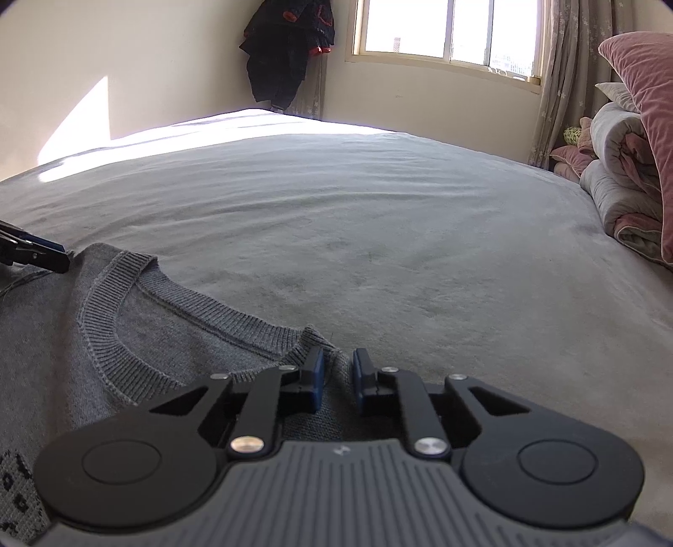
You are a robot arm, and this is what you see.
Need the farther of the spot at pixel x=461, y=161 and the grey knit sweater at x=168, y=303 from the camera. spot at pixel x=461, y=161
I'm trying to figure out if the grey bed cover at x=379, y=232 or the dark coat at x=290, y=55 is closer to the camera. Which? grey bed cover
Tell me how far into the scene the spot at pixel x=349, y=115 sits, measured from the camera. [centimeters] 212.4
